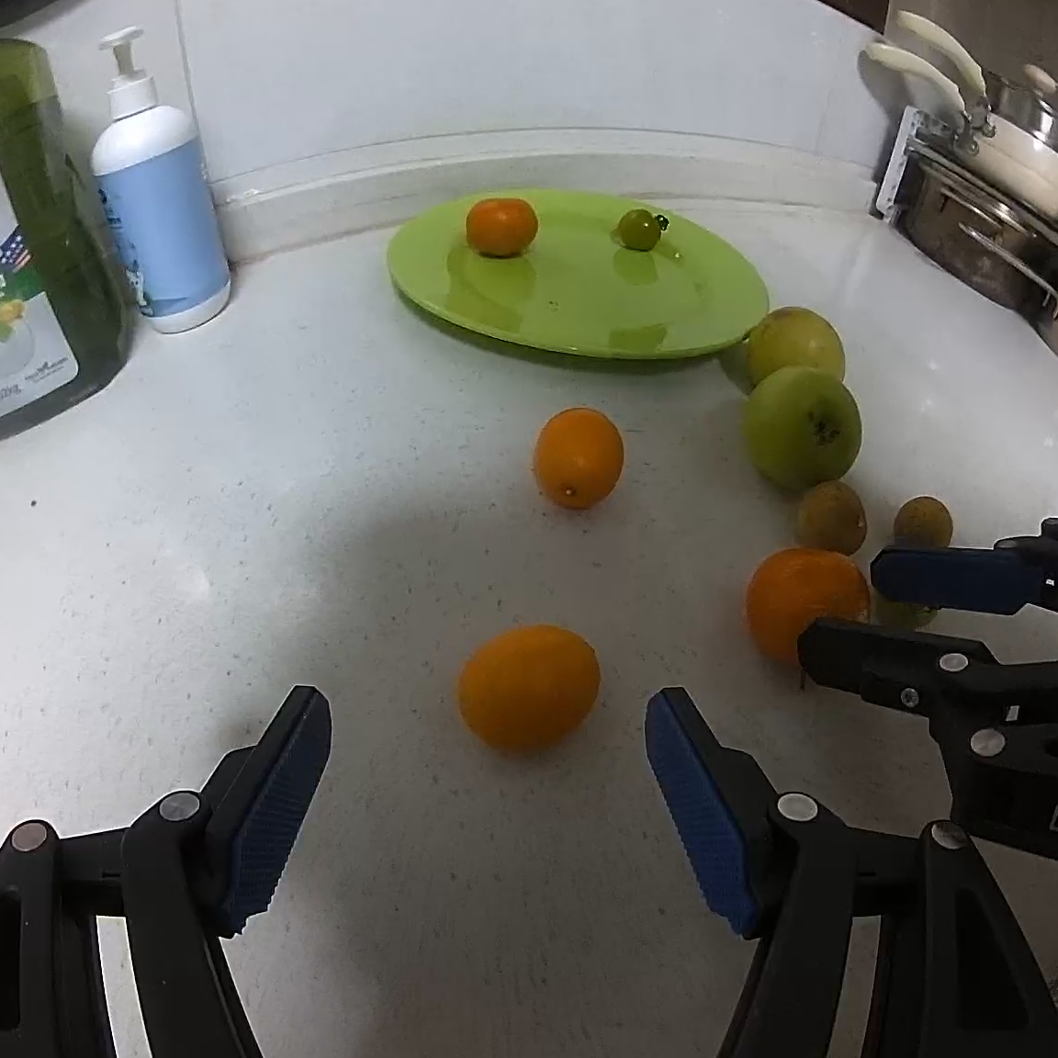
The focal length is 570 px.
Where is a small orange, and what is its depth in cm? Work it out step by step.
Pixel: (578, 446)
Opposite edges: (565, 506), (592, 408)
Size in the image = √((592 − 565)² + (506 − 408)²) = 102 px
True size ≈ 3.6 cm
Depth = focal length × true size ÷ size in the image = 570 × 3.6 ÷ 102 = 20.1 cm
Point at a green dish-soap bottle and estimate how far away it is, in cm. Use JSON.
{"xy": [32, 306], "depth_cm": 19.1}
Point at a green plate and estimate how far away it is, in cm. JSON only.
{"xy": [578, 293], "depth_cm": 28.8}
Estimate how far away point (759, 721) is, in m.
0.156
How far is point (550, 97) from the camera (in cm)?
32.5
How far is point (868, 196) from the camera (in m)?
0.475
